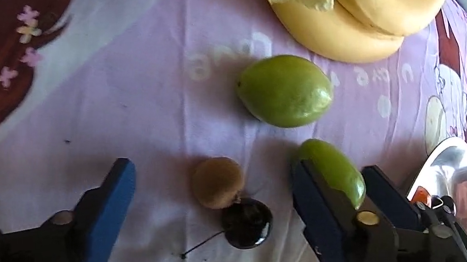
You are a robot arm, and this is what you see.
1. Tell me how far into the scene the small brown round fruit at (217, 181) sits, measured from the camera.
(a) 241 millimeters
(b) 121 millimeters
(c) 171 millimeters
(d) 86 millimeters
b
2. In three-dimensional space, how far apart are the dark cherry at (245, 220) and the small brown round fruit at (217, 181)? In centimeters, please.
2.7 centimeters
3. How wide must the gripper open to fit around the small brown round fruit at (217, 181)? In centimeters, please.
2.4 centimeters
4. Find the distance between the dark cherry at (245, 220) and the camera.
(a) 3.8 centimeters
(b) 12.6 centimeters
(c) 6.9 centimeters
b
